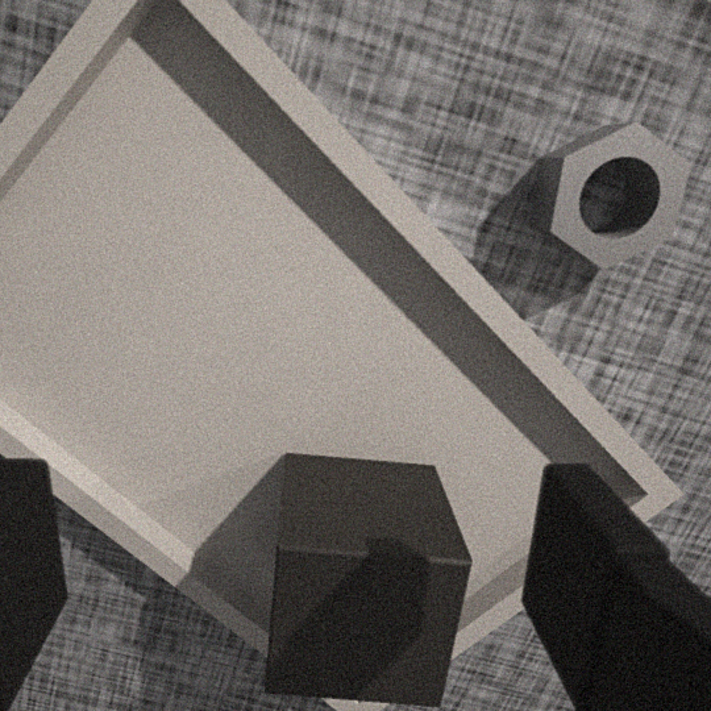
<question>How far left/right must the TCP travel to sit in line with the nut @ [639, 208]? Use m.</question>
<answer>right 0.075 m</answer>
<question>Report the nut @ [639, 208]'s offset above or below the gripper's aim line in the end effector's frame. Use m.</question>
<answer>up 0.046 m</answer>
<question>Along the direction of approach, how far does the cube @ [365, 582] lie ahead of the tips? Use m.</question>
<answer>roughly 0.018 m</answer>
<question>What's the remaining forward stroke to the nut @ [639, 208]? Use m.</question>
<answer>roughly 0.052 m</answer>
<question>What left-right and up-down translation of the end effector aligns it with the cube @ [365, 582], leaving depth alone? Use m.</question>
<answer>right 0.014 m, down 0.025 m</answer>
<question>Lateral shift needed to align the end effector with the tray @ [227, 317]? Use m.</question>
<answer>left 0.017 m</answer>
